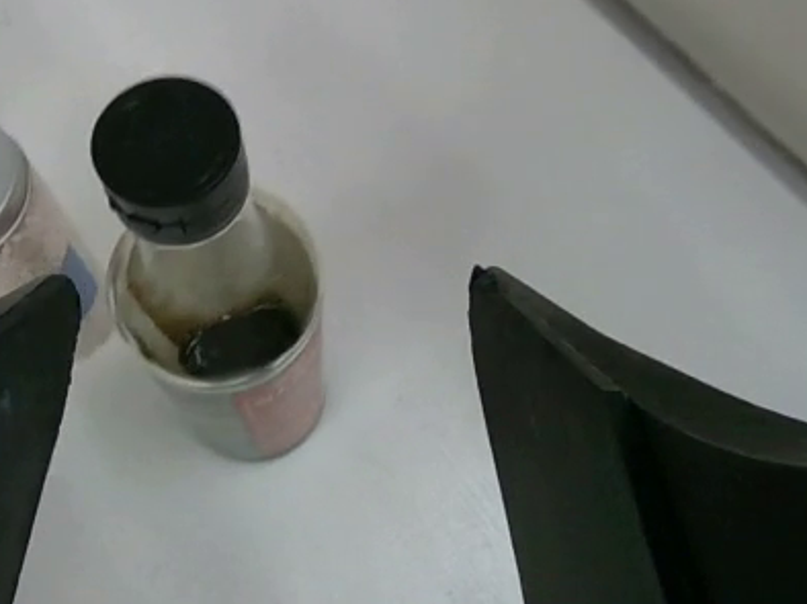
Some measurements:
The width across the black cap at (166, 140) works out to 30 mm.
